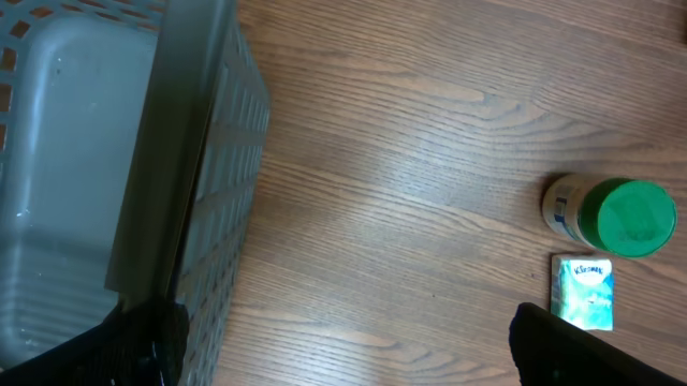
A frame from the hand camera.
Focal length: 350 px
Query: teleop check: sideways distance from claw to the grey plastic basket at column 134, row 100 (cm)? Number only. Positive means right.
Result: -21.3
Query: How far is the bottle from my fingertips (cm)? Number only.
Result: 29.4
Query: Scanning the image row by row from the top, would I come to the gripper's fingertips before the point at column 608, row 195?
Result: no
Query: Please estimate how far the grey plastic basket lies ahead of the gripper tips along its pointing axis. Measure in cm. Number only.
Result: 28.5
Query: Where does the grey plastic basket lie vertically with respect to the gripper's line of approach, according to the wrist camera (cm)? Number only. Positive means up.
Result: +0.3
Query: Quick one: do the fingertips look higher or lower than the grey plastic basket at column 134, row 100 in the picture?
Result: lower
